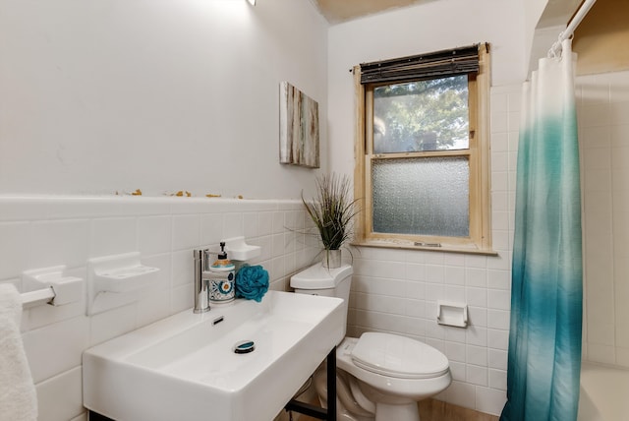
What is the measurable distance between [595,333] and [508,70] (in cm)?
151

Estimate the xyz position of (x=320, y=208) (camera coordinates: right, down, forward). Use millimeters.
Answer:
(39, -15, 1889)

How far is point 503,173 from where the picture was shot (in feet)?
5.71

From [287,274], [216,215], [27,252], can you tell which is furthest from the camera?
[287,274]

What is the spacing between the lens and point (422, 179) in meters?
2.01

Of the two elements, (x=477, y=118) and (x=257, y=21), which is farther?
(x=477, y=118)

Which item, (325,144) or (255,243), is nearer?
(255,243)

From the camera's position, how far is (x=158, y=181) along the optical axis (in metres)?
0.92

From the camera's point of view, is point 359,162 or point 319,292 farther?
point 359,162

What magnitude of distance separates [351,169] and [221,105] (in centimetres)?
111

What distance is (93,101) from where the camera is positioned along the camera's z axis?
0.76 m

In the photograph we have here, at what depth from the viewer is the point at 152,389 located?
63 centimetres

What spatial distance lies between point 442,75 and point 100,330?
2015 mm

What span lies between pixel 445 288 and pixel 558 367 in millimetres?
668

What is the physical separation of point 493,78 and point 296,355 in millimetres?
1835

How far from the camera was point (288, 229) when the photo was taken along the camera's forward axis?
1586mm

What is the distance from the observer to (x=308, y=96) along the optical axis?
6.05 ft

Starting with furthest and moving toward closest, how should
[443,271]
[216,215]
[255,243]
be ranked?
1. [443,271]
2. [255,243]
3. [216,215]

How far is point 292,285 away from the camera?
151cm

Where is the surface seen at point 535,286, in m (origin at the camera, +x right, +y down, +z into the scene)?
(0.97, 0.34, 1.38)

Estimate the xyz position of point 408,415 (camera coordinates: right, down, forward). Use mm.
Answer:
(412, 899, 1369)

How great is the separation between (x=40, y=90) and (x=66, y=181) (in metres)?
0.19

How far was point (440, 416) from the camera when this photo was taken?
171 centimetres
